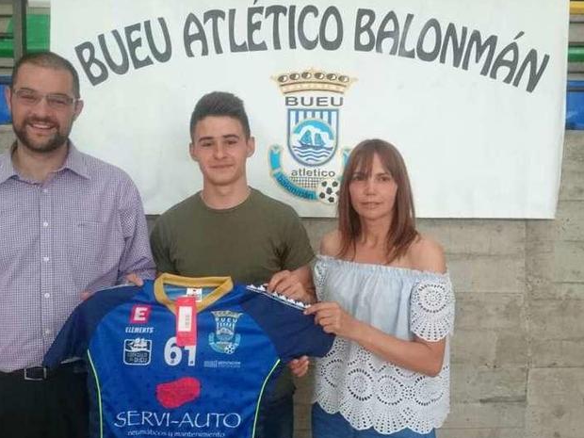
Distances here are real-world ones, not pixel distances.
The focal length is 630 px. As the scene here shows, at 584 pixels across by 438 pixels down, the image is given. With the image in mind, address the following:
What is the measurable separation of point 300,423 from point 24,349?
1.50 metres

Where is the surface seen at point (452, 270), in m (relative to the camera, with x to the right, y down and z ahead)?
(0.84, 0.27, 3.26)

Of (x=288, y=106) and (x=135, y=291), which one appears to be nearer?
(x=135, y=291)

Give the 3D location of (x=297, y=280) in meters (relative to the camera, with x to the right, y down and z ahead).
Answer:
(0.02, 0.22, 2.31)

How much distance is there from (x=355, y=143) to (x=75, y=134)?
1.37m

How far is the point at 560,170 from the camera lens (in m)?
3.21

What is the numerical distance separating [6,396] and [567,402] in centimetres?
273

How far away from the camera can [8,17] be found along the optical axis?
664 centimetres

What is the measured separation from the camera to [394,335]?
2.21 meters

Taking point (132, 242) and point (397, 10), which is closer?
point (132, 242)

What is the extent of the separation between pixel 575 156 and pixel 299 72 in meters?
1.51

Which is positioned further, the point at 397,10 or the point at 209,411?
the point at 397,10

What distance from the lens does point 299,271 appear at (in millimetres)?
2493

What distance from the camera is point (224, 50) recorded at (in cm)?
308

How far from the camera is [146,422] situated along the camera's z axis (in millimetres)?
2178

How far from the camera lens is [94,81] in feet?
10.1

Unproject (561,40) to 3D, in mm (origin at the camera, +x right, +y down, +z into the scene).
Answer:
(1352, -892, 3124)

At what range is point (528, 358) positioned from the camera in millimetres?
3307

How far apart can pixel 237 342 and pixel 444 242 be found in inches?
58.2

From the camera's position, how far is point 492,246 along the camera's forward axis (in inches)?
128

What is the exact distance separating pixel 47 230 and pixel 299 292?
96cm
